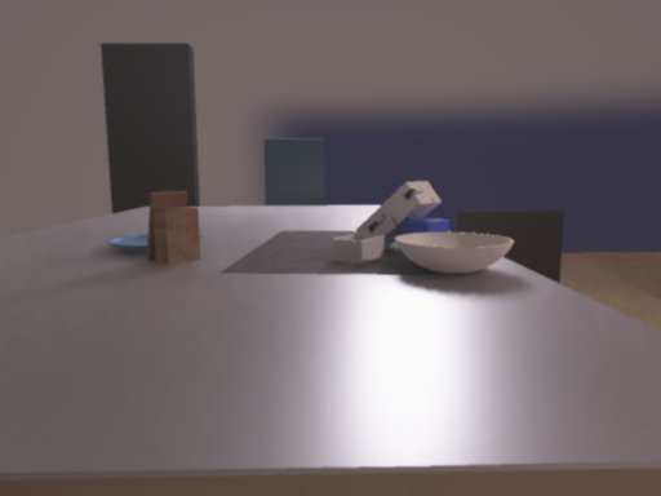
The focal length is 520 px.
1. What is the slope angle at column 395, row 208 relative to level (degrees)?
90
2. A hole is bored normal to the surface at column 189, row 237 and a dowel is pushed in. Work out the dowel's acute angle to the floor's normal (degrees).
90
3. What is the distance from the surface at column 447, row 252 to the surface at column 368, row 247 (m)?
0.149
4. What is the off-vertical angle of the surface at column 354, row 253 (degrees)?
0
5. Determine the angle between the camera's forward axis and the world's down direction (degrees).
81
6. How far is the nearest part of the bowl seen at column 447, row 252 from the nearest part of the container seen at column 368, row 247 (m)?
0.045
